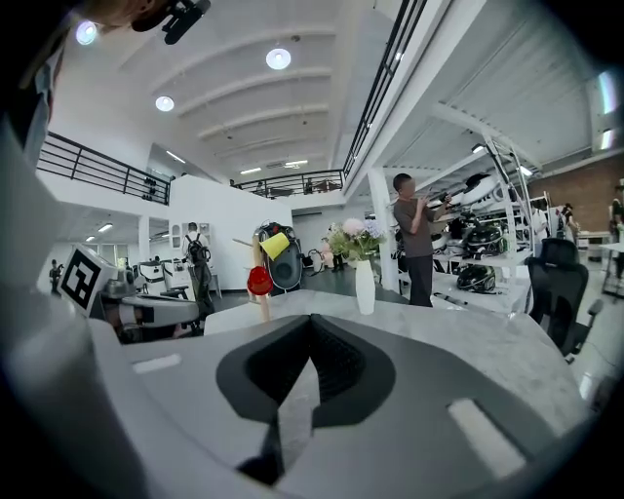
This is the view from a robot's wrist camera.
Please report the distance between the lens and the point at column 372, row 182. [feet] 8.5 feet.
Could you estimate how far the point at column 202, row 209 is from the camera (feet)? 11.3 feet.
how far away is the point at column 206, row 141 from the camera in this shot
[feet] 15.9 feet.
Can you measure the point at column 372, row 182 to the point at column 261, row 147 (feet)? 20.3 feet.
